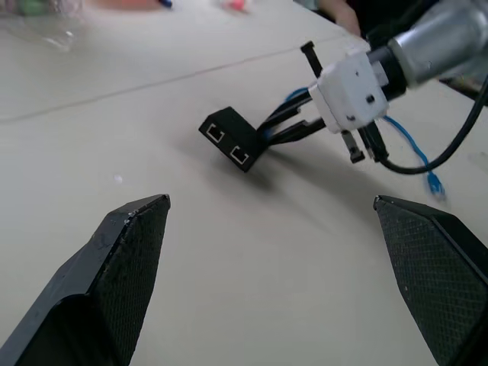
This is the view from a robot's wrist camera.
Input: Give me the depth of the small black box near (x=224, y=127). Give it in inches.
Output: 10.6 inches.
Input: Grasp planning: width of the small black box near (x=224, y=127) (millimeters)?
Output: 57 millimeters.
